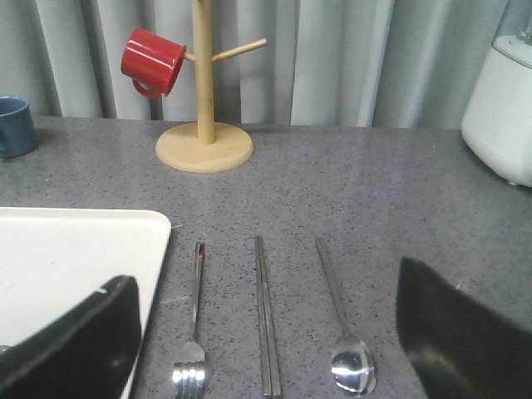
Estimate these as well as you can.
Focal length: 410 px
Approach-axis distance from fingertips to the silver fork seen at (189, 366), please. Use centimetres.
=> 16.2 centimetres or so.
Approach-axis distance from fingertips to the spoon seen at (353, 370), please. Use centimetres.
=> 16.7 centimetres or so.
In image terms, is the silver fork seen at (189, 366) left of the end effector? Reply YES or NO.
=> YES.
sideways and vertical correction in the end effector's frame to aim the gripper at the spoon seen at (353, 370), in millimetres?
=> Go 70 millimetres right and 186 millimetres down.
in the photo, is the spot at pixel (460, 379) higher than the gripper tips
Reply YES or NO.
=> NO.
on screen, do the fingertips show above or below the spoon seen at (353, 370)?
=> In the camera image, the fingertips are above the spoon seen at (353, 370).
